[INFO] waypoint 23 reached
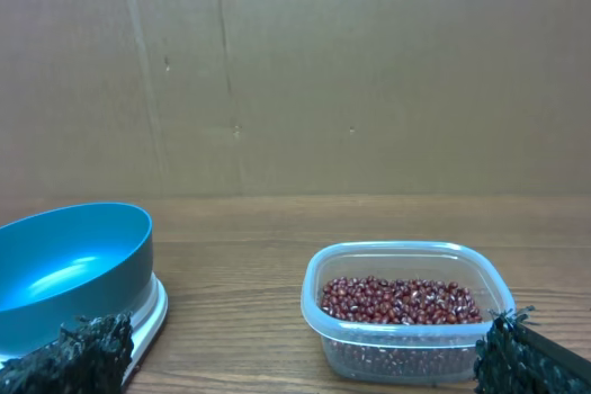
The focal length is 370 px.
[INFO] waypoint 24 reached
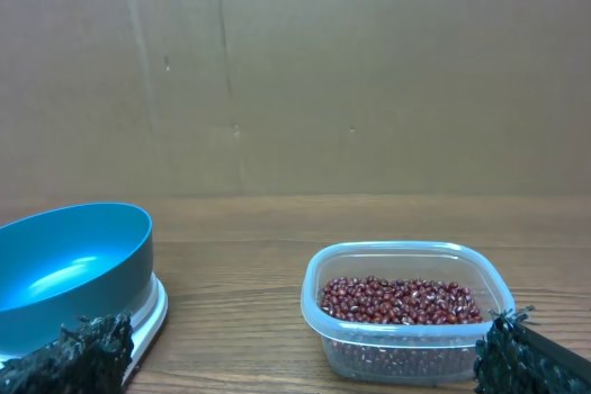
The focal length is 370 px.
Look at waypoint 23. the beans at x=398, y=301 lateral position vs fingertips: 7.4 cm right
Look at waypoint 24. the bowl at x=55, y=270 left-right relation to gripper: left
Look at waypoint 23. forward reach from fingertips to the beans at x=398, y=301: 17.5 cm
